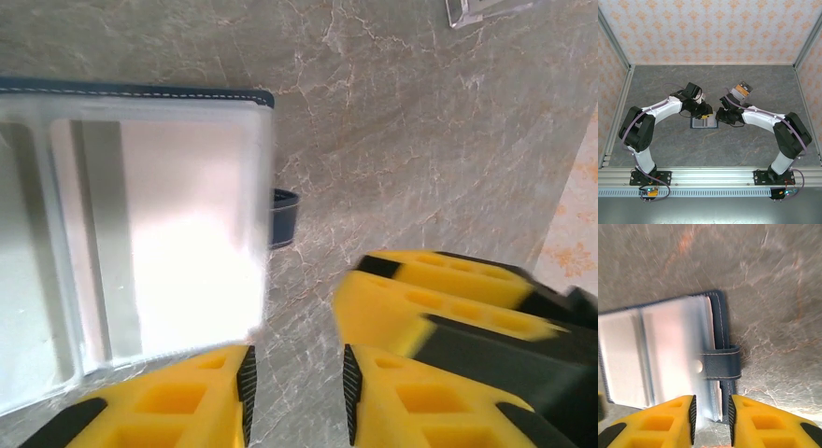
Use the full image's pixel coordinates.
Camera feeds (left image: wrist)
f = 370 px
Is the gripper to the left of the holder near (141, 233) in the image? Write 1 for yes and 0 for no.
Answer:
0
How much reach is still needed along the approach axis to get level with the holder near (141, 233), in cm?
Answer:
About 3.9 centimetres
